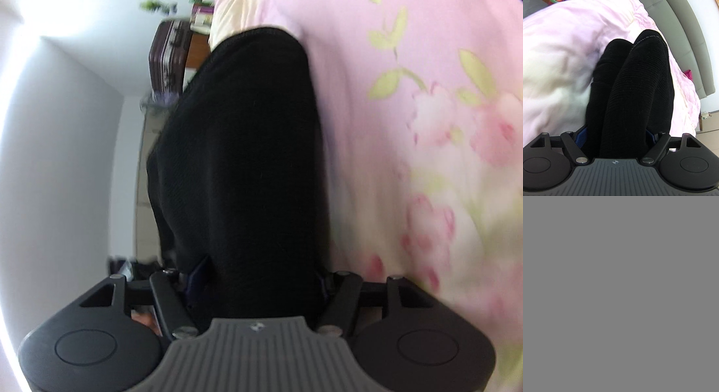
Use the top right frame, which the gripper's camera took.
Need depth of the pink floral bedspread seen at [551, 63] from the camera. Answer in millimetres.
123 mm.

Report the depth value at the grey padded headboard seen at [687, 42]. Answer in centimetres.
96.2 cm.

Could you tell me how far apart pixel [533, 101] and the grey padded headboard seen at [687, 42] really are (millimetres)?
1349 mm.

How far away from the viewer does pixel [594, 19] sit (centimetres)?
21.0 cm.

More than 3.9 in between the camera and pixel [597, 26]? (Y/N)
Y.

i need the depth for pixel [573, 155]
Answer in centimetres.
6.1 cm.

